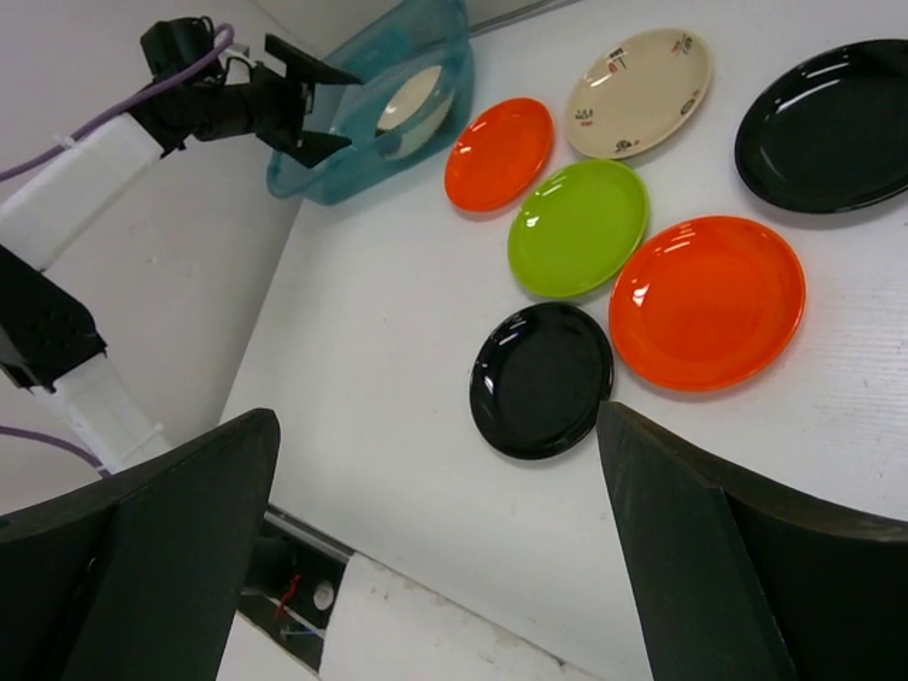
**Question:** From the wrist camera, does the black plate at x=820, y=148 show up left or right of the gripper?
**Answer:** Right

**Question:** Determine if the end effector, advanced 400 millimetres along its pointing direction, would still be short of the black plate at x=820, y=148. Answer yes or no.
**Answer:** No

